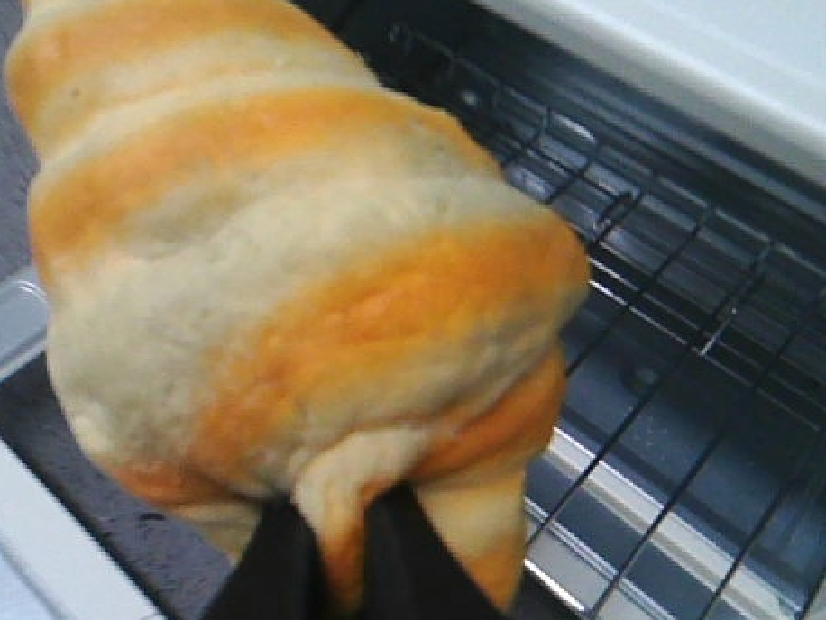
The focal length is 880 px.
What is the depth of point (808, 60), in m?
0.20
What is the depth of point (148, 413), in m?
0.11
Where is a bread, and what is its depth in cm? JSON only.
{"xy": [309, 294], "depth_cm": 10.7}
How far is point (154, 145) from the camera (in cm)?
11.8
